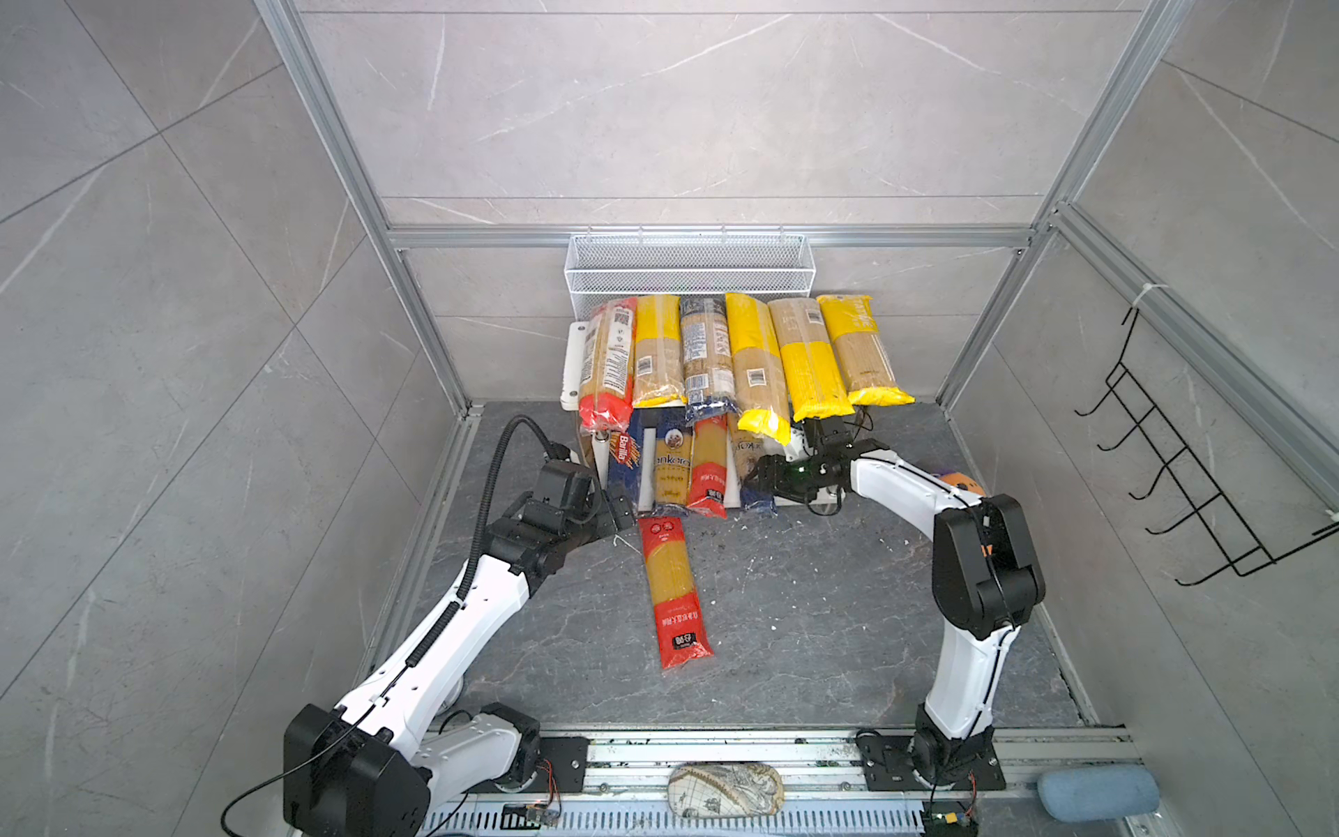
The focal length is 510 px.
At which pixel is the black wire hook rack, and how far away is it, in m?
(1242, 553), 0.594 m
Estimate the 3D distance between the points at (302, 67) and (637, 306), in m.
0.57
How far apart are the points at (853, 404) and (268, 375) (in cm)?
80.8
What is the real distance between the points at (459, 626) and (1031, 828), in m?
0.81
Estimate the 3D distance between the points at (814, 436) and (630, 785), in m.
0.59
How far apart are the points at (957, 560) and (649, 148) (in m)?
0.76
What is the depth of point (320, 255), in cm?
79.0
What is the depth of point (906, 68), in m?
0.75
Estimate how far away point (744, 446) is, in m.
1.03
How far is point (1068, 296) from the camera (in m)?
0.89
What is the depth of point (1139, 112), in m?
0.76
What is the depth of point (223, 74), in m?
0.62
